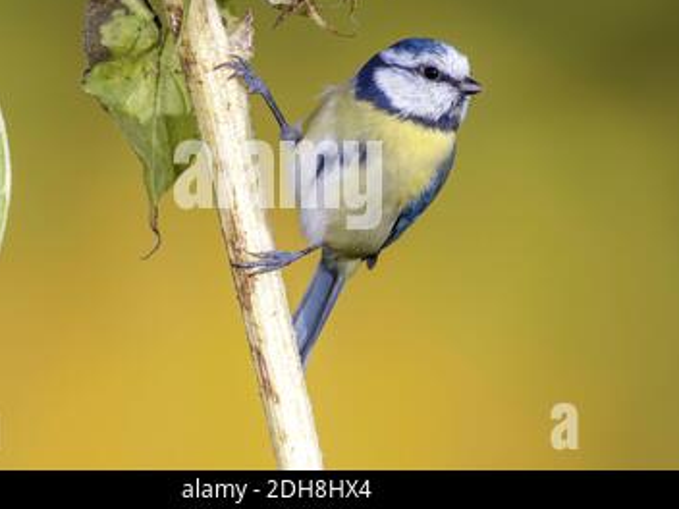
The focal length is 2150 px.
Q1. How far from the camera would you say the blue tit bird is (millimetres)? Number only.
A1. 760

